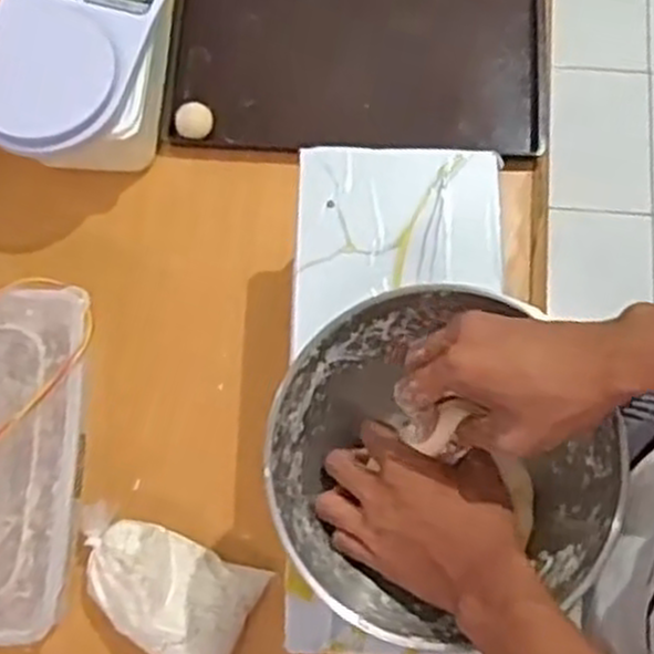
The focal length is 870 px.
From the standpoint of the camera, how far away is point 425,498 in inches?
21.03

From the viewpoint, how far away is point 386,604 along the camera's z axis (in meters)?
0.545

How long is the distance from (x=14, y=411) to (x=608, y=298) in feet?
3.823

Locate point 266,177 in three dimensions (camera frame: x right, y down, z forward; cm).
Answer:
(-5.8, -14.3, 83.3)

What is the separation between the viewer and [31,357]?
72.7 centimetres

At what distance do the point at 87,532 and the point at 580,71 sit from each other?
134.3cm

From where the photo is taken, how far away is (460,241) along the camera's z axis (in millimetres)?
659

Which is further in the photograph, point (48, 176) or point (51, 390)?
point (48, 176)

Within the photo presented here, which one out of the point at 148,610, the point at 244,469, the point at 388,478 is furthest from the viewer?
the point at 244,469

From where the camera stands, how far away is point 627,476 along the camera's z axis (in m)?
0.543

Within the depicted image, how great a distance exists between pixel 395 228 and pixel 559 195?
0.988 metres

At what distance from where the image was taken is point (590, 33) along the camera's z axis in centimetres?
166.3

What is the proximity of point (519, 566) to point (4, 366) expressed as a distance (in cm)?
45.7

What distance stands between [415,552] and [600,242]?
117.8 cm

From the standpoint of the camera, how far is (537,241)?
31.58 inches

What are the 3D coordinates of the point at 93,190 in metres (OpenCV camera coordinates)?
(-0.223, -0.130, 0.836)

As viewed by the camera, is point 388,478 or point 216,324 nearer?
point 388,478

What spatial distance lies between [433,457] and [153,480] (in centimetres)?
30.0

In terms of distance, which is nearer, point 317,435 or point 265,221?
point 317,435

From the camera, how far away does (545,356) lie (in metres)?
0.468

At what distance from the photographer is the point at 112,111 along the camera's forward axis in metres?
0.741

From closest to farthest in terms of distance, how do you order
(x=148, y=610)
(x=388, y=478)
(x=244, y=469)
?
(x=388, y=478), (x=148, y=610), (x=244, y=469)

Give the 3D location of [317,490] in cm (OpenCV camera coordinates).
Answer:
(-0.6, 10.9, 58.4)
